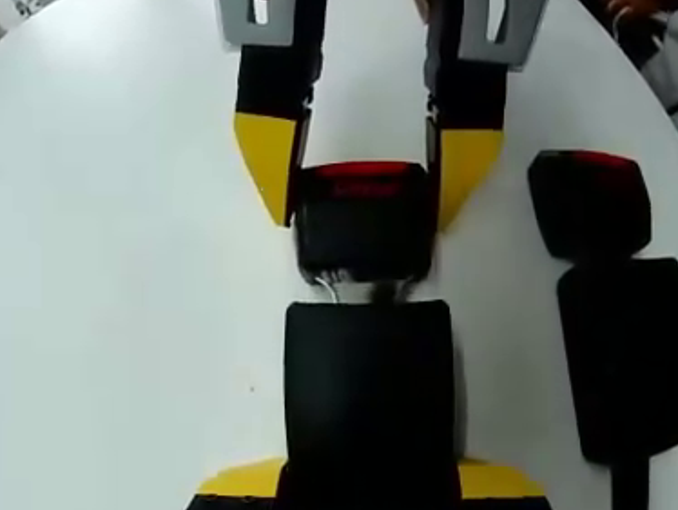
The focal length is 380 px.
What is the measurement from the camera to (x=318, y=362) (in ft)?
0.356

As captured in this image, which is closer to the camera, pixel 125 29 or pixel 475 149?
pixel 475 149

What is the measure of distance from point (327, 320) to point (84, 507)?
147mm

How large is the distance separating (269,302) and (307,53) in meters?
0.093

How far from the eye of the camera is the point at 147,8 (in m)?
0.292

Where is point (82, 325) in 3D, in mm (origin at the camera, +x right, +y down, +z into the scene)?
(-125, 32, 155)

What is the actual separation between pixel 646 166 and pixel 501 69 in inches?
5.43

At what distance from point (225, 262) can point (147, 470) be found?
9.5 centimetres

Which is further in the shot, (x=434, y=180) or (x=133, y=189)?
(x=133, y=189)

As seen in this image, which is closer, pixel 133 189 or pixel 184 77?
pixel 133 189

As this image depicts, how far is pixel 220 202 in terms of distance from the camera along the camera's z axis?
17.4 centimetres

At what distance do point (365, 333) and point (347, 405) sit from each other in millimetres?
22

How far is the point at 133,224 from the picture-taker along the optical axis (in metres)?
0.175

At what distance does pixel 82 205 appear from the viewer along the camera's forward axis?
186 mm

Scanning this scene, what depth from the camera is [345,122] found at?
7.37 inches

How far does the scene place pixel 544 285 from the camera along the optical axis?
14.2 centimetres

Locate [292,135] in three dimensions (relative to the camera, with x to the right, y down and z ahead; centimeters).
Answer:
(-1.5, -3.8, 11.8)

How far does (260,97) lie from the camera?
111 millimetres

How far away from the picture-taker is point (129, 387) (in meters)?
0.140

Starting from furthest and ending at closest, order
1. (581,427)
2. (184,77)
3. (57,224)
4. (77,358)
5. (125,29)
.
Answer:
(125,29) > (184,77) > (57,224) > (77,358) > (581,427)

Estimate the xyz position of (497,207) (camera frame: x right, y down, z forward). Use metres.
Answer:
(0.069, -0.021, 0.159)

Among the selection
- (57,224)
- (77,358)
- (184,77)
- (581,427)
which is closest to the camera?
(581,427)

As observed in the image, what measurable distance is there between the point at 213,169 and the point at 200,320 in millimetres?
77
